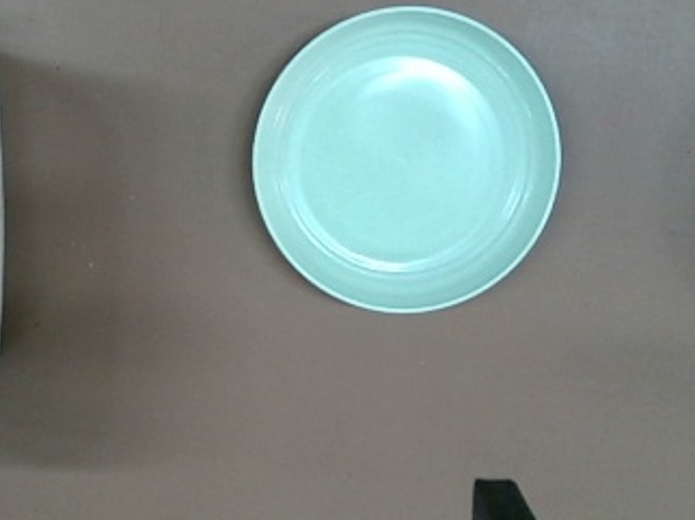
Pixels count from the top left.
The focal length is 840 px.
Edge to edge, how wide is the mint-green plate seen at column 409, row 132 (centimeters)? 19.9 cm
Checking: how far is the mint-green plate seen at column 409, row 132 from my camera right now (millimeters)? 553 mm
